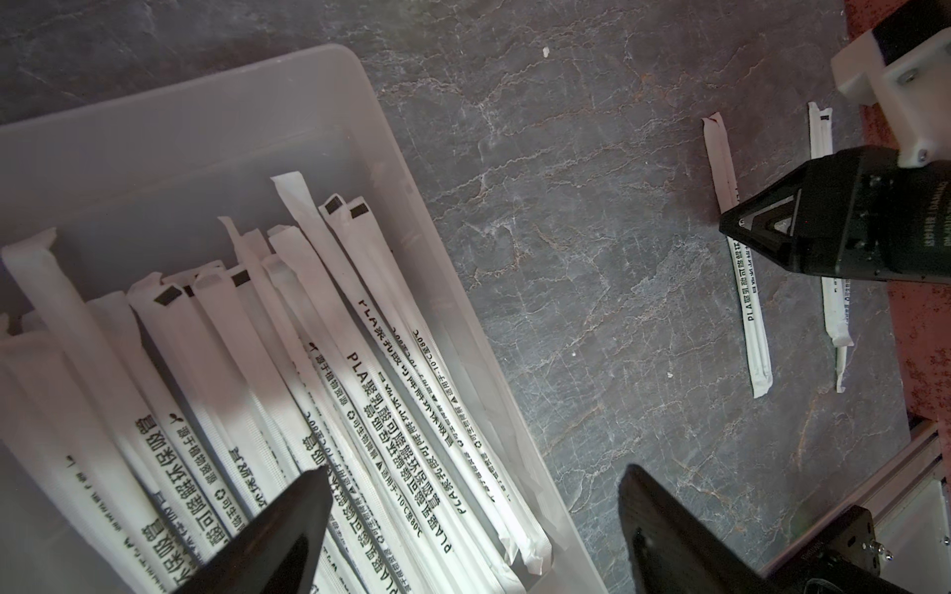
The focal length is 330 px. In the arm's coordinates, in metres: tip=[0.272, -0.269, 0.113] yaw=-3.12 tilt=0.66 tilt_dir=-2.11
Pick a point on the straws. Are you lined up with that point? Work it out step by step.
Straws: pixel (342, 342)
Going straight down, the gripper lands at: (406, 406)
Error right in the image ~ -0.034 m
Error up in the image ~ 0.034 m
Image right, in the arm's axes = (cos(yaw), sin(yaw)) = (cos(-3.12), sin(-3.12)) = (-1.000, -0.022)
Image up, in the arm's axes = (-sin(yaw), cos(yaw)) = (0.022, -1.000)
Move = error right * image right + error up * image up = -0.034 * (-1.000, -0.022) + 0.034 * (0.022, -1.000) = (0.035, -0.033) m
Target = tip + move = (0.272, -0.269) + (0.035, -0.033) = (0.307, -0.302) m
Distance to move = sqrt(0.035**2 + (-0.033)**2) = 0.048 m
Lined up (within 0.02 m)? 0.048 >= 0.02, so no
